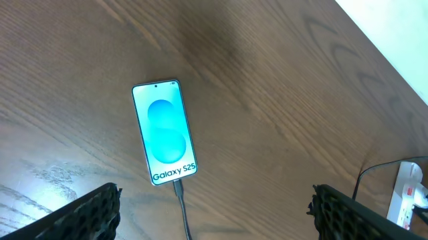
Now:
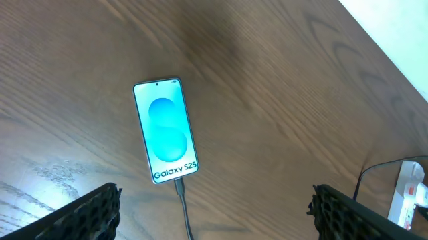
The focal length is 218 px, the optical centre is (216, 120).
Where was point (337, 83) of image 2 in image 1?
[335, 84]
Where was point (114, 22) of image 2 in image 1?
[113, 24]
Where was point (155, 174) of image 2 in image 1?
[154, 175]
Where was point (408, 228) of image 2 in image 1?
[407, 228]
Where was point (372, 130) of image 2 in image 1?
[371, 131]
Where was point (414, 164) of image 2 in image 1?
[413, 165]
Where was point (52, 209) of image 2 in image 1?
[50, 211]
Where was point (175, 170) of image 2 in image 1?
[174, 171]
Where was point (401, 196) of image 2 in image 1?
[400, 197]
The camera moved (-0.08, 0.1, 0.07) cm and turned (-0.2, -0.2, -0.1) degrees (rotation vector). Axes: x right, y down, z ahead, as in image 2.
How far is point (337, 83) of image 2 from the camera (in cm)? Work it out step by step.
In image 1: (335, 84)
Lens distortion: small
Corrected for the turn = (335, 84) rotated by (0.2, 0.2, 0.1) degrees = (336, 83)
Shift in x = 336 − 337 = -1 px, too small to triangulate
Estimated depth ≈ 48.0 cm
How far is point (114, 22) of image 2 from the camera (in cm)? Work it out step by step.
In image 1: (113, 24)
Lens distortion: small
Corrected for the turn = (113, 24) rotated by (0.2, 0.2, 0.1) degrees = (114, 23)
Shift in y = 23 − 22 = 1 px, too small to triangulate
Estimated depth ≈ 29.8 cm
